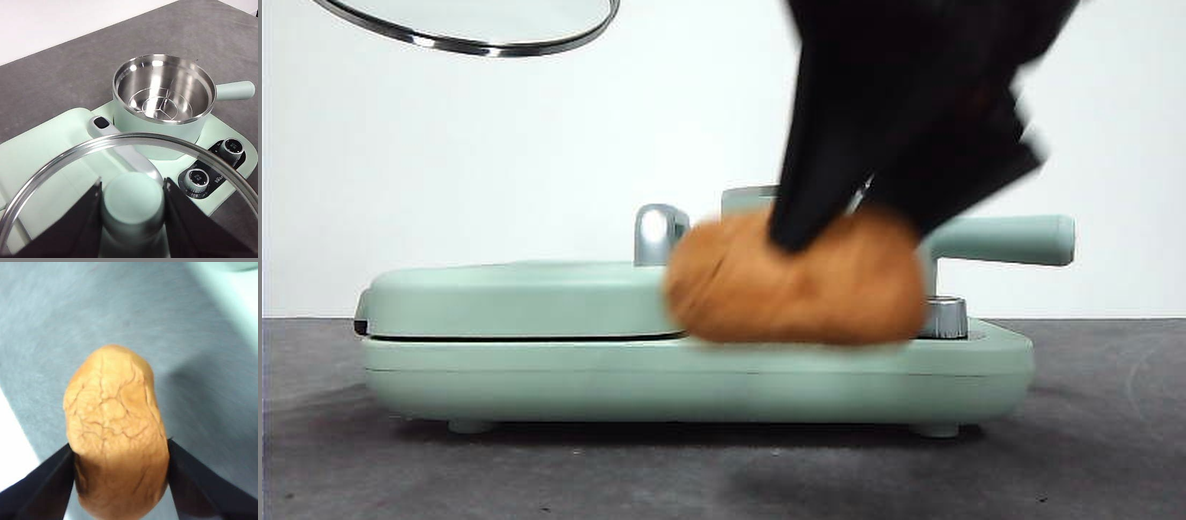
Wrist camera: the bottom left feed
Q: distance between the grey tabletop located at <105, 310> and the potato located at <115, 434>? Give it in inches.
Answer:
Estimated: 6 in.
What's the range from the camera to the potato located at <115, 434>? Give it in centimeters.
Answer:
10 cm from the camera.
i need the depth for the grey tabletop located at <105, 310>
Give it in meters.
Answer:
It's about 0.22 m away.
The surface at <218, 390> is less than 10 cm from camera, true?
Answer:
no
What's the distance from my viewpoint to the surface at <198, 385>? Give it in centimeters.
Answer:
20 cm, roughly.
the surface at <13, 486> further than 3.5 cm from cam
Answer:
yes
